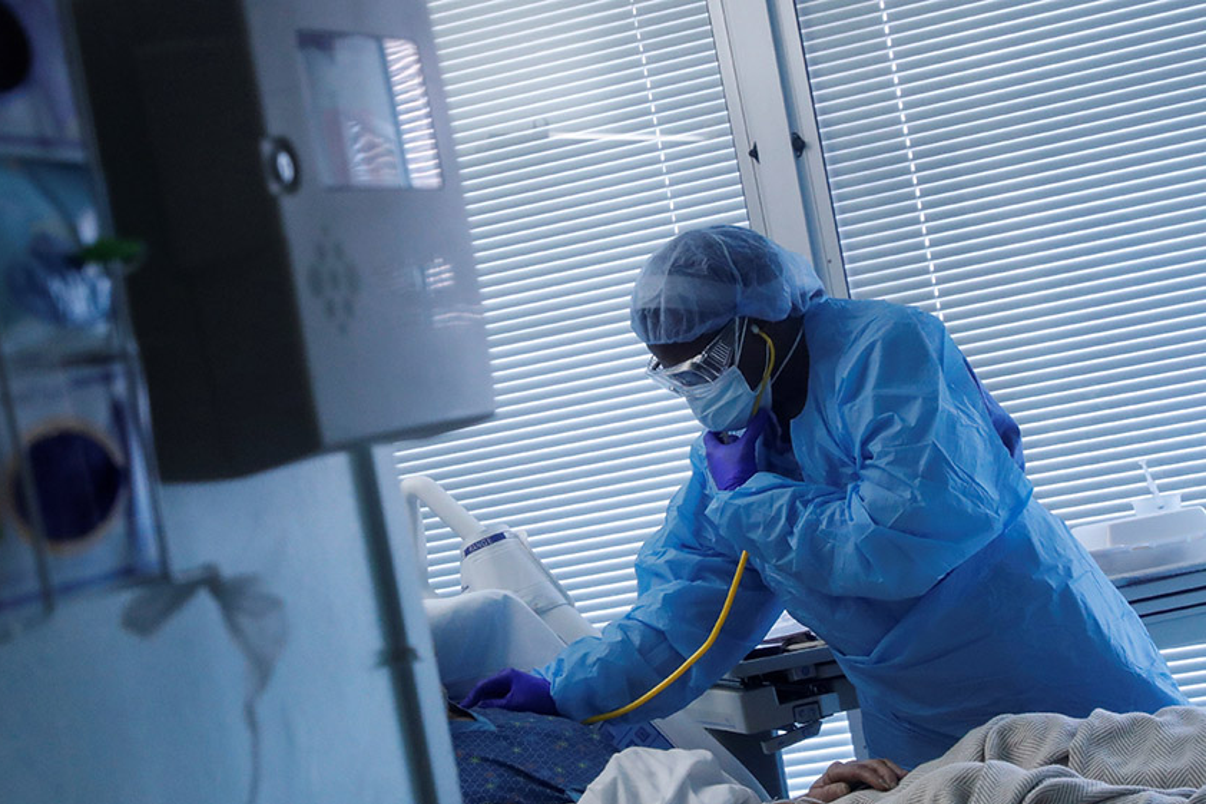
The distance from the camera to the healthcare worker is 2.75 meters.
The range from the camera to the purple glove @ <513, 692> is 3.08 meters.
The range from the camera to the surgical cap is 2.90 meters.
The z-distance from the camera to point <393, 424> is 1.63 meters.
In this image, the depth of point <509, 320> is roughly 3.91 meters.
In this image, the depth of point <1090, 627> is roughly 2.80 meters.
